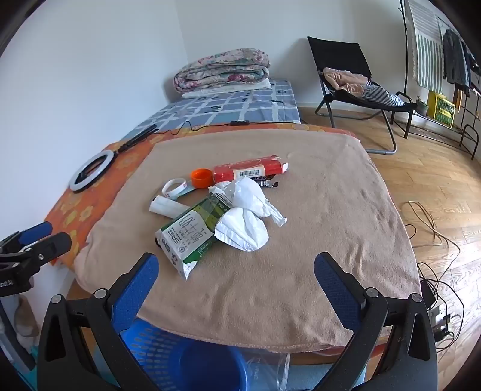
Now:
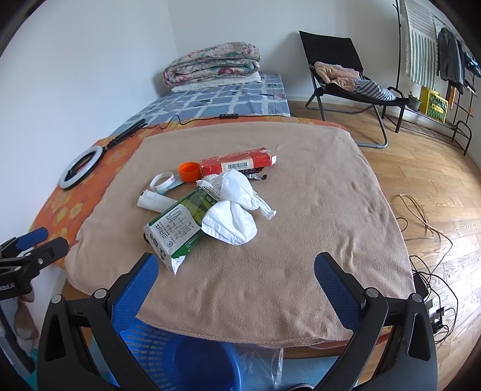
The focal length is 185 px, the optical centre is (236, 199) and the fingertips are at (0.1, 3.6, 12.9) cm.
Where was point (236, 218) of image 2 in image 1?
[248, 225]
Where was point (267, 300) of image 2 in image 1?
[277, 306]
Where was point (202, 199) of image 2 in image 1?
[214, 205]
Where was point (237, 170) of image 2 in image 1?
[250, 177]
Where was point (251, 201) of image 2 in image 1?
[263, 208]
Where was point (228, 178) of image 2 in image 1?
[241, 185]
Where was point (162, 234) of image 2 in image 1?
[175, 240]
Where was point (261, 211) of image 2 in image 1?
[272, 218]
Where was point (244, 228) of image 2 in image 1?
[256, 234]
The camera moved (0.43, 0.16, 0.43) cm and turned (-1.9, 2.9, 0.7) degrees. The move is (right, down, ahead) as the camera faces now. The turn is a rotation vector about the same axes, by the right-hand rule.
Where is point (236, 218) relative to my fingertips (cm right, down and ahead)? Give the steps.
In image 1: (248, 225)
Lens distortion: small
With the camera's turn undone = (248, 225) rotated by (1.9, -2.9, -0.7) degrees = (239, 219)
Disparity in x = 239 - 236 = 3 px, too small to triangulate
Depth ≈ 23.9 cm
Right of the camera = (x - centre x) * depth / focal length = (236 - 236) * 23.9 / 185 = 0.0 cm
Down from the camera = (y - centre y) * depth / focal length = (218 - 199) * 23.9 / 185 = 2.5 cm
From the fingertips = (right, down, depth) - fingertips = (0.0, 2.5, 23.9) - (0.1, 3.6, 12.9) = (-0.1, -1.1, 11.0) cm
Is that point where the fingertips would close? no
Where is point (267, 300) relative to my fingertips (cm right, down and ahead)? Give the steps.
In image 1: (277, 306)
Lens distortion: too large to triangulate
Depth ≈ 21.2 cm
Right of the camera ≈ 4.0 cm
Down from the camera ≈ 13.0 cm
From the fingertips = (right, down, depth) - fingertips = (4.0, 13.0, 21.2) - (0.1, 3.6, 12.9) = (3.9, 9.4, 8.3) cm
Is that point where the fingertips would close? no
